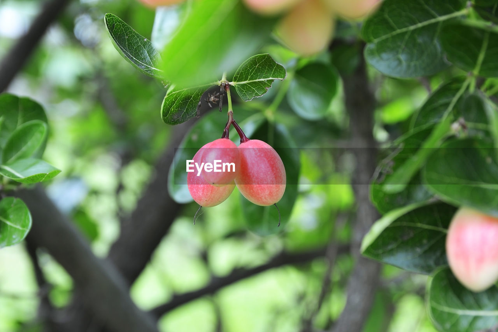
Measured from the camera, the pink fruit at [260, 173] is 0.187 m away.
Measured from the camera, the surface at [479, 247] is 0.246 m away.
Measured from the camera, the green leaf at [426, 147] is 0.239 m away.
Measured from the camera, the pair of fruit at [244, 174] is 0.188 m away.
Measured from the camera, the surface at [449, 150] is 0.253 m away.
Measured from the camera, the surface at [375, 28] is 0.225 m away.
